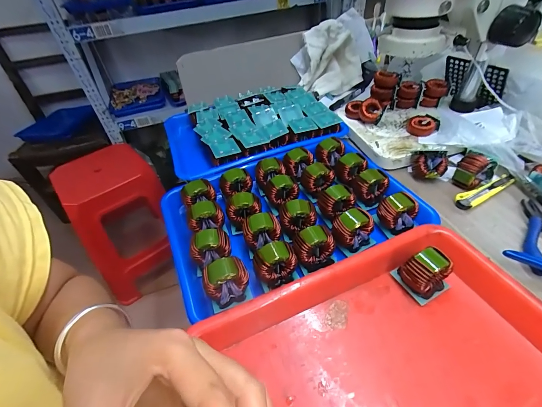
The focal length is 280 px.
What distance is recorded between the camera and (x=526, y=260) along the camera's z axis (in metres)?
0.319

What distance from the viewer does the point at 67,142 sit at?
1348mm

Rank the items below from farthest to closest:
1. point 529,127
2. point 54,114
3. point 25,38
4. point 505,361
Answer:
point 54,114 > point 25,38 > point 529,127 > point 505,361

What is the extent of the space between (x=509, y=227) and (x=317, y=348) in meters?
0.319

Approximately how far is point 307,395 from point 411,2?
1.638 ft

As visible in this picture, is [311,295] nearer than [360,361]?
No

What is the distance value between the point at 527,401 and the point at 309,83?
0.695 metres

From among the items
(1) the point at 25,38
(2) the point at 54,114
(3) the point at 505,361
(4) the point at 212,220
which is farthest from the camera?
(2) the point at 54,114

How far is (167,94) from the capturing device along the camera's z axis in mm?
1383

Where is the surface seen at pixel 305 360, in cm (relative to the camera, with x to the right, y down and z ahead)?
(3.4, 15.5, 27.8)

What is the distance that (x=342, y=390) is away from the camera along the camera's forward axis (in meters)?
0.258

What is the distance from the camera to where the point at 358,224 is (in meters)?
0.337

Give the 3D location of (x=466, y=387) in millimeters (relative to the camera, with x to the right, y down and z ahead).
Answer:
(177, 166, 255)

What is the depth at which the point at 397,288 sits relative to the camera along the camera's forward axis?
0.327 metres

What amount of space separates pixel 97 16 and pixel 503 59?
1416 mm

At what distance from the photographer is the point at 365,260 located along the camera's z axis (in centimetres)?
31.9

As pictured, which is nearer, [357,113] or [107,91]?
[357,113]

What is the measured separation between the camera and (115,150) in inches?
45.92

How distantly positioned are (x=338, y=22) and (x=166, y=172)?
125.6 cm

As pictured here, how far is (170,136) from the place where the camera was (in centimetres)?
59.5

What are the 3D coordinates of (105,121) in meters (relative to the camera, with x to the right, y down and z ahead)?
(-0.761, -0.376, 1.303)

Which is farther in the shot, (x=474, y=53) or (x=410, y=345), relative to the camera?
(x=474, y=53)

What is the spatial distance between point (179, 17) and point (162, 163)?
0.747 metres
